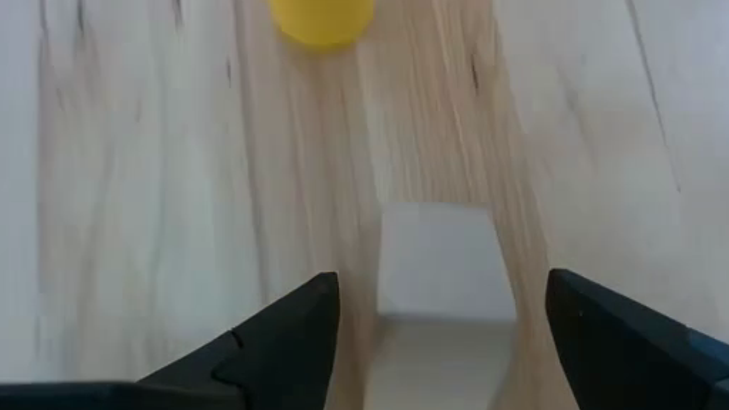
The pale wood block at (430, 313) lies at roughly 0.11 metres from the camera.
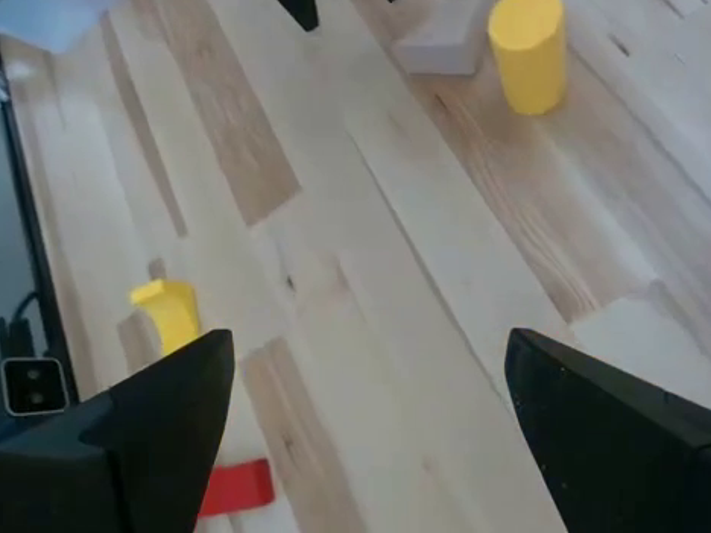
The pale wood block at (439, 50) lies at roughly 0.26 metres from the camera.
